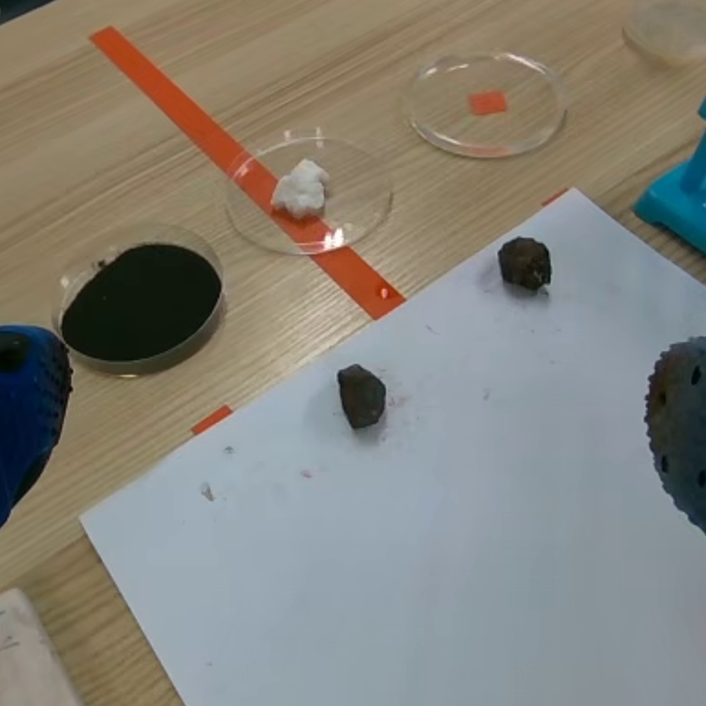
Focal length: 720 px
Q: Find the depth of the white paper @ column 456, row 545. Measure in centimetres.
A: 28.5 centimetres.
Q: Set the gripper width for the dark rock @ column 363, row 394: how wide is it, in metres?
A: 0.019 metres.
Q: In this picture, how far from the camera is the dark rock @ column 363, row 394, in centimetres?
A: 30.8 centimetres.
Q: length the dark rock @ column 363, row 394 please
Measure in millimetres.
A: 28 millimetres.
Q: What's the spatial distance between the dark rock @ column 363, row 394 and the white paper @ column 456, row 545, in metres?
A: 0.072 metres.
